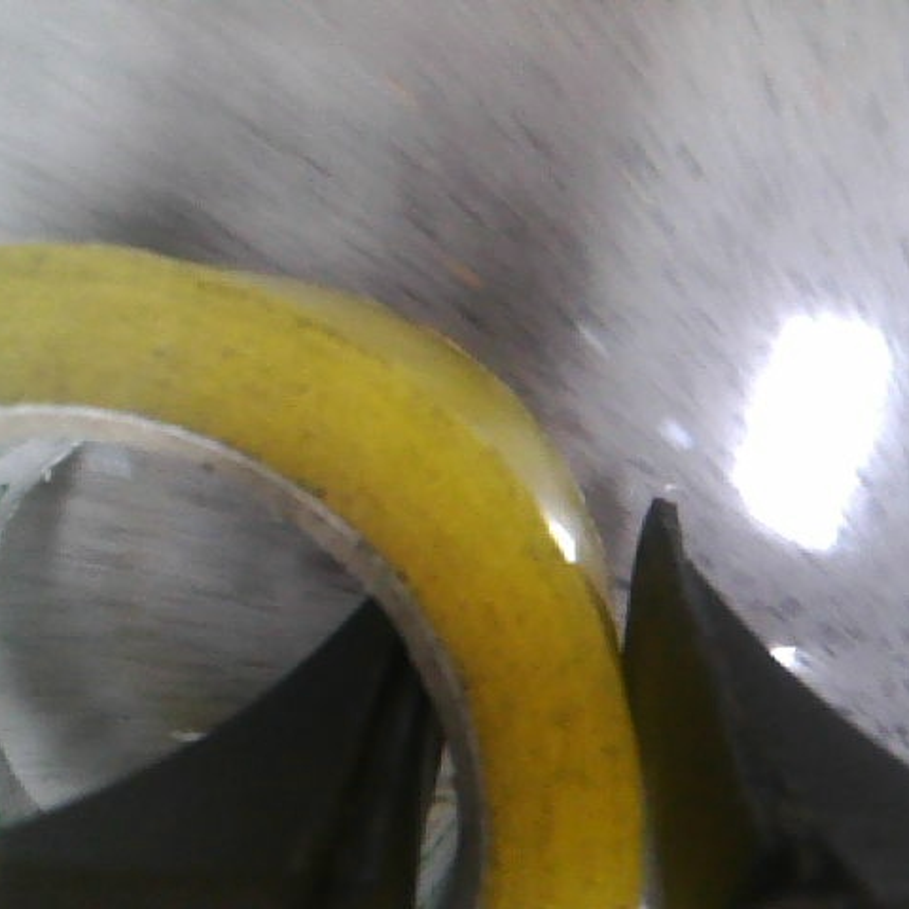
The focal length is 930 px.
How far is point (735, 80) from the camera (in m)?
0.159
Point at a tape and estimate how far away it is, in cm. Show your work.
Pixel: (334, 392)
Opposite edges: (68, 248), (637, 782)
Size in the image = sqrt((637 - 68)^2 + (782 - 248)^2) = 780 px
True size ≈ 7.4 cm
Depth = focal length * true size / size in the image = 930 * 7.4 / 780 = 8.8 cm
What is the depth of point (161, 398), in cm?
8.4
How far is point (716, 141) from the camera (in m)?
0.160
